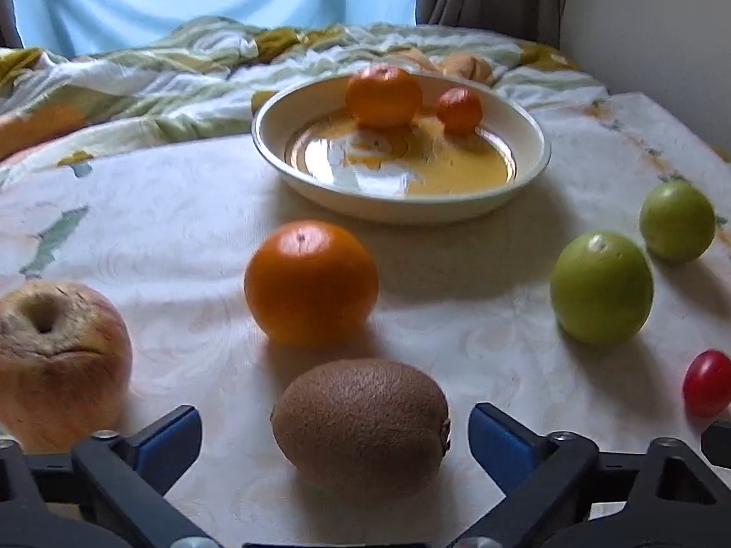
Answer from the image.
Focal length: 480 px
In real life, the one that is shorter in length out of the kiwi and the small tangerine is the small tangerine.
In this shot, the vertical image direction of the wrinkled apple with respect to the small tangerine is down.
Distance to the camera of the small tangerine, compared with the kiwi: farther.
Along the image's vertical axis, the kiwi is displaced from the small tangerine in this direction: down.
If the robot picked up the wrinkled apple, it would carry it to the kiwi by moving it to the right in the frame.
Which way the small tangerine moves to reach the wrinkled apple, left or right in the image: left.
